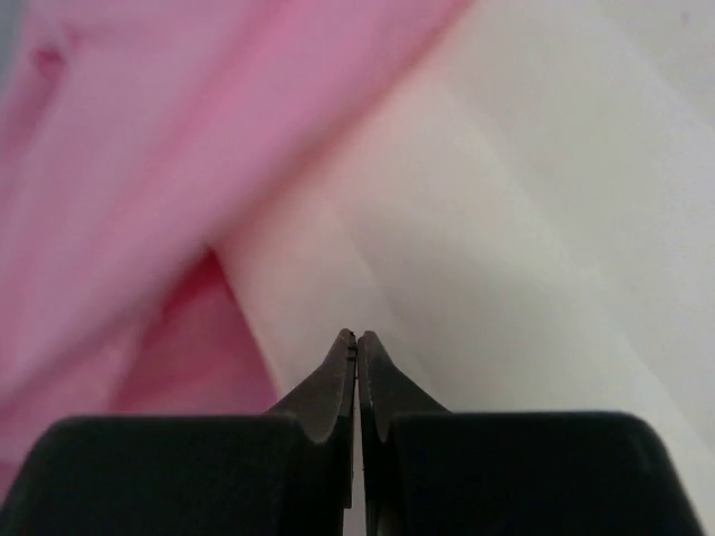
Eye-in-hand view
(1) how far away is the spot at 667,463 from the camera in this shot
[1] 53 mm
[2] 33 mm
Solution: [2]
(2) how far away is the spot at 170,480 from the camera in this shot
[1] 31 mm
[2] 63 mm
Solution: [1]
(3) how far away is the spot at 489,498 from the camera in this shot
[1] 53 mm
[2] 30 mm
Solution: [2]
